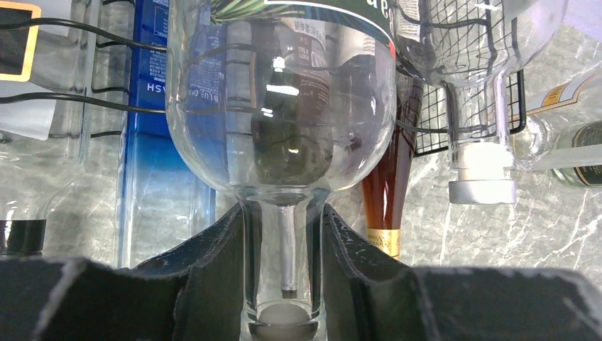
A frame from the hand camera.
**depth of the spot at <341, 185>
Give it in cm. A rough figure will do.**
11 cm.

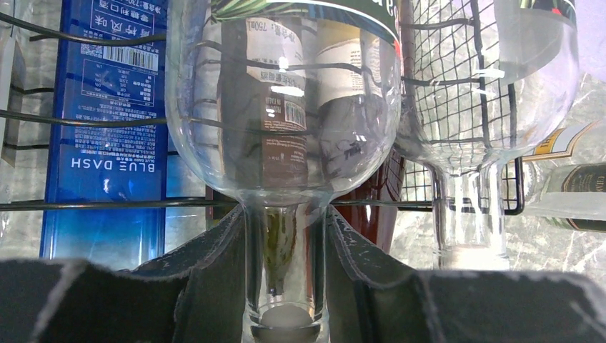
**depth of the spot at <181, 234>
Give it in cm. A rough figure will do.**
25 cm.

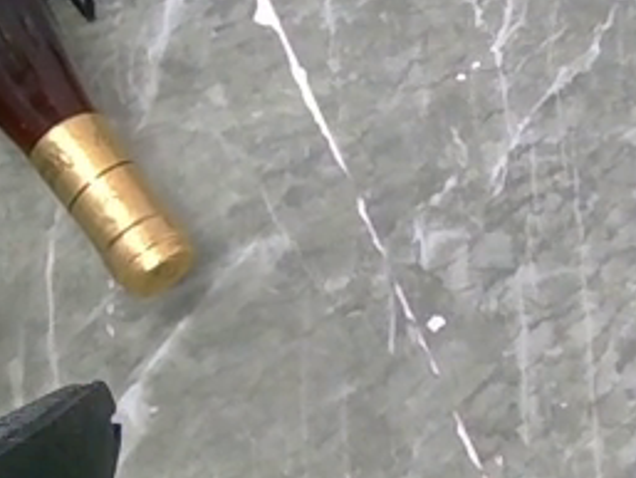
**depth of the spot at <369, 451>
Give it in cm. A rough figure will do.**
40 cm.

